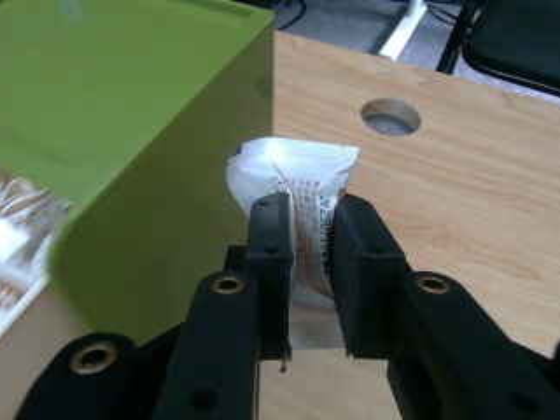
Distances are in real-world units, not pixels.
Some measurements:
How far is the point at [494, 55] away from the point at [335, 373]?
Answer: about 68cm
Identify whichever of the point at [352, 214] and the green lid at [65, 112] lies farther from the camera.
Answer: the green lid at [65, 112]
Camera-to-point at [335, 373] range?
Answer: about 20cm
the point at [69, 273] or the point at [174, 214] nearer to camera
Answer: the point at [69, 273]
